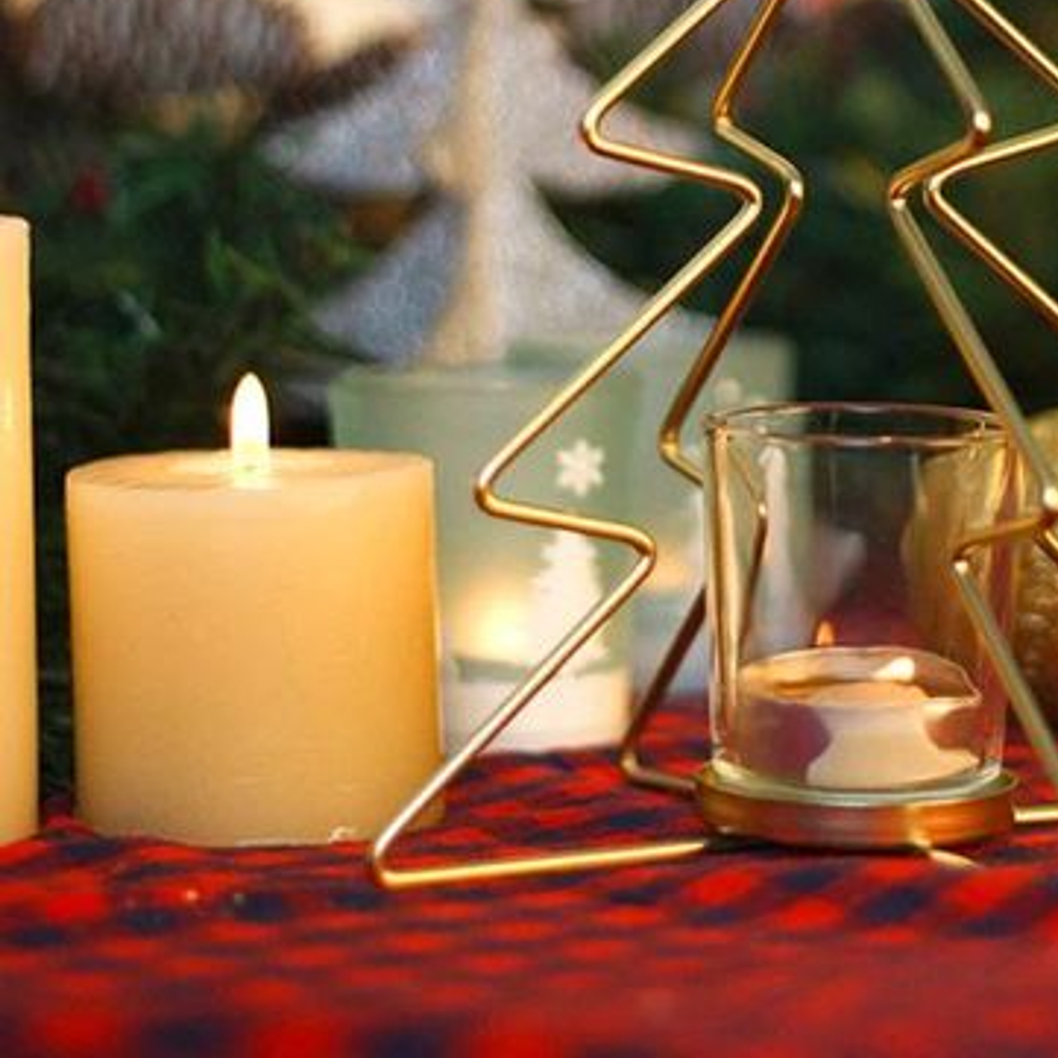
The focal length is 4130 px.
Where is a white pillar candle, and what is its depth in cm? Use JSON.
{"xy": [253, 643], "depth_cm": 68.7}
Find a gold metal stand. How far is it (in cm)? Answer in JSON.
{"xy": [977, 361], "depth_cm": 66.1}
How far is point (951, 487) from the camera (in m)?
0.683
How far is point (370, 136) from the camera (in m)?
0.896
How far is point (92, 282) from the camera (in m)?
0.800
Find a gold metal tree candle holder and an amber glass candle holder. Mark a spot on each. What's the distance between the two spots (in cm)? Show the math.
Gold metal tree candle holder: pixel (786, 476), depth ≈ 68.3 cm
Amber glass candle holder: pixel (857, 622), depth ≈ 68.8 cm
Difference across the image ≈ 2.7 cm
Depth difference = 68.8 − 68.3 = 0.5 cm
Distance = √(difference across the image² + depth difference²) = √(2.7² + 0.5²) = 2.7 cm
